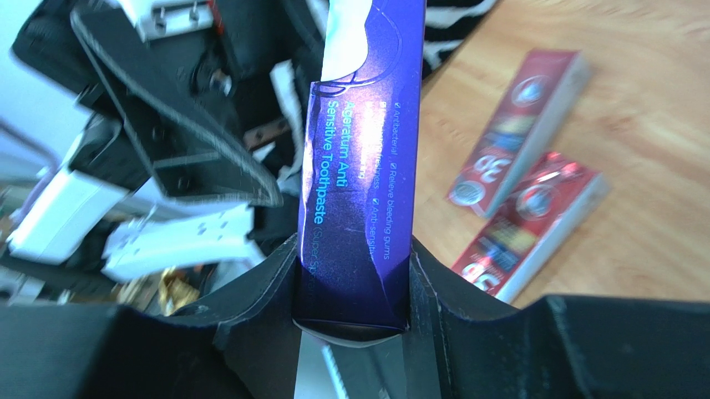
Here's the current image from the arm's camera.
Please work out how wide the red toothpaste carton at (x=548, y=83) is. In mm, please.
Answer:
The real width of the red toothpaste carton at (x=548, y=83) is roughly 66 millimeters.
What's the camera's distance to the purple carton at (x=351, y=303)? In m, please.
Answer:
The purple carton at (x=351, y=303) sits 0.112 meters from the camera.
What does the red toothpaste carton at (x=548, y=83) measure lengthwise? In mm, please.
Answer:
Judging from the image, the red toothpaste carton at (x=548, y=83) is about 191 millimeters long.
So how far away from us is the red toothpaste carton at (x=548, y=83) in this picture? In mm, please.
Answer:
The red toothpaste carton at (x=548, y=83) is at a depth of 371 millimeters.
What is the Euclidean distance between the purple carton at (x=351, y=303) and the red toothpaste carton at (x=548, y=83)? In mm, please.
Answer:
The distance from the purple carton at (x=351, y=303) to the red toothpaste carton at (x=548, y=83) is 364 millimeters.
